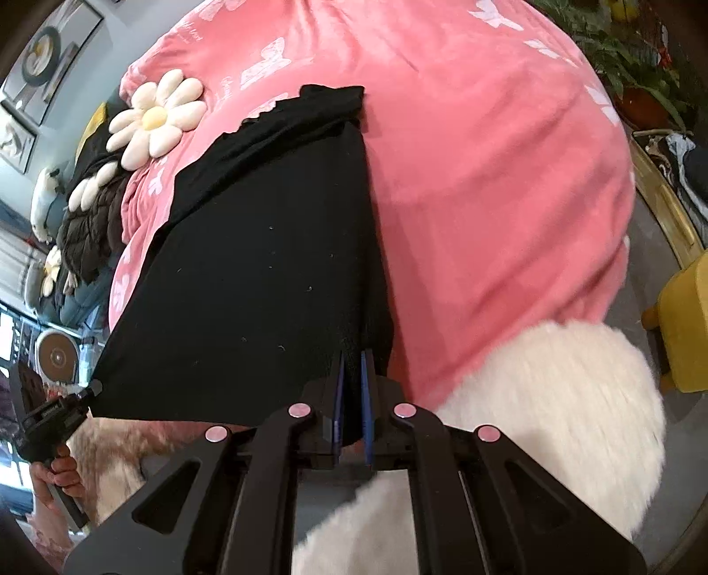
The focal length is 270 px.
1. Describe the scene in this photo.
A gripper is holding the edge of a black piece of fabric spread over a pink blanket with white bow shapes on it. Flower-shaped cushions and a dark puffy item lie to the left, and a hand there holds another gripper-like device. Fluffy cream material is in the foreground, with a green plant and a yellow piece of furniture on the right.
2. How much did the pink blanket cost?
The photo can't show what the blanket cost.
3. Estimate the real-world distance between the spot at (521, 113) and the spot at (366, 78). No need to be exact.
31cm
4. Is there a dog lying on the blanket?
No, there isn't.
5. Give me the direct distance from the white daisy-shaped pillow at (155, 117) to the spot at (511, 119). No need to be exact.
130cm
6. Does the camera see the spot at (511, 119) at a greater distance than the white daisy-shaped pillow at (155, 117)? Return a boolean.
False
